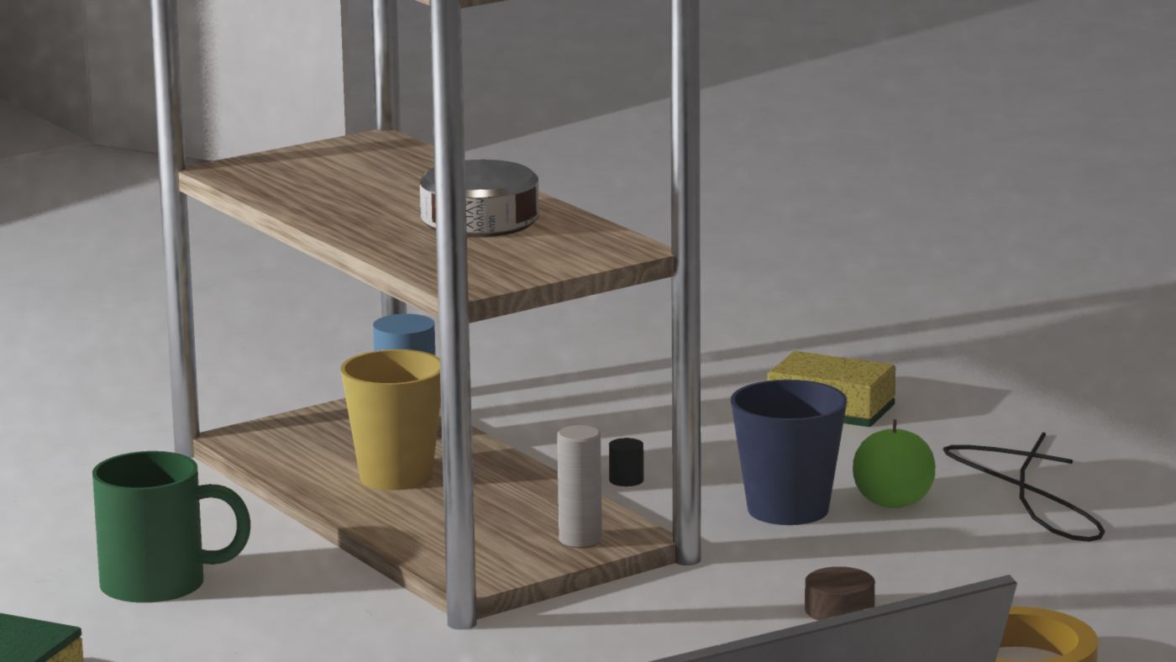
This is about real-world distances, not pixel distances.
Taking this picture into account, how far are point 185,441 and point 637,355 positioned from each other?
0.420 metres

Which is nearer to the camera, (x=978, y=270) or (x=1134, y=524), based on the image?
(x=1134, y=524)

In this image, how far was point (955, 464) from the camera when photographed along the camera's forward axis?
8.695 ft

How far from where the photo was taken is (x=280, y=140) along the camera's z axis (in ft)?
11.166

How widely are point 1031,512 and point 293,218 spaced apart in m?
0.584

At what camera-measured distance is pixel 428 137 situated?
138.97 inches

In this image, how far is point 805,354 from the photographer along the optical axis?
9.151 feet

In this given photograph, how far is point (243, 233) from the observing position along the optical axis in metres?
3.231

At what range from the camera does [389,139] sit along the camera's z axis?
2.683 metres

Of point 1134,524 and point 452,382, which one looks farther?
point 1134,524

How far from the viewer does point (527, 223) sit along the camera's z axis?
2455 millimetres

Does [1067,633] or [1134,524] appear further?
[1134,524]

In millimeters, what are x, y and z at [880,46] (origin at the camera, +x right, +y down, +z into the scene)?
(327, -317, 3853)

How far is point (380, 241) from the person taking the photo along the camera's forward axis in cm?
243.8

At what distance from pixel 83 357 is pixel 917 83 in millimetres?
1150

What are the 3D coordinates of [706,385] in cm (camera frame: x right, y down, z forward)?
(9.7, 4.4, 282.4)

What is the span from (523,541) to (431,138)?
111.2cm
